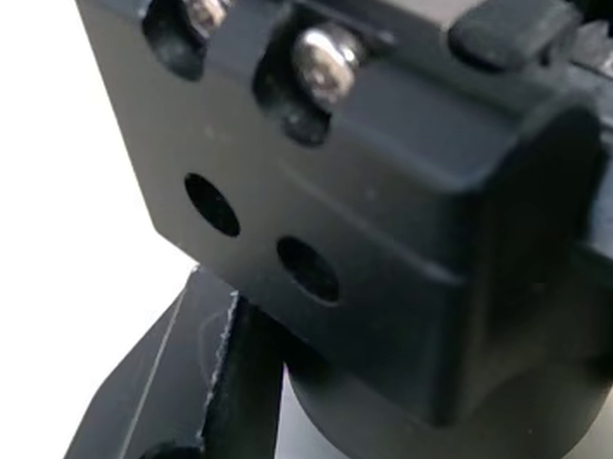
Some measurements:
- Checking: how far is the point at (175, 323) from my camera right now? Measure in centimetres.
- 7.2 cm
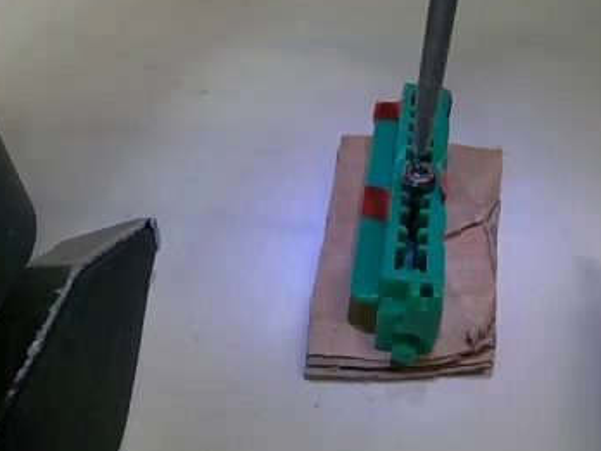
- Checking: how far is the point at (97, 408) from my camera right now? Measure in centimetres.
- 8.1 cm
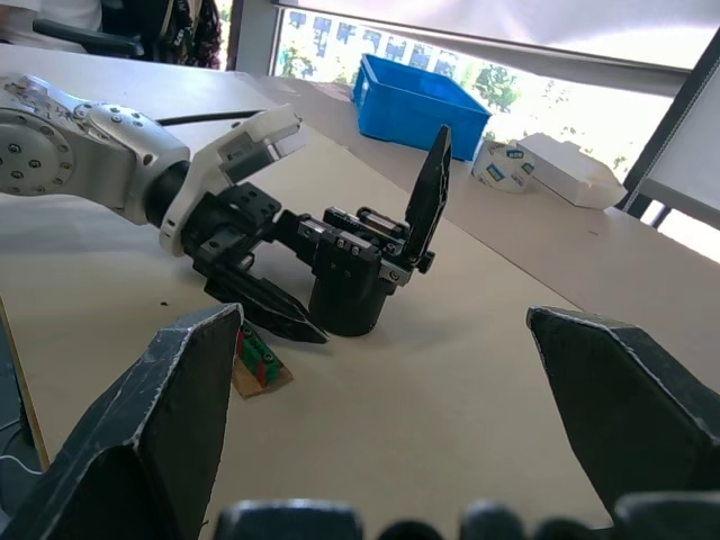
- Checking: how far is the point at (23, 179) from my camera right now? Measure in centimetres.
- 23.7 cm
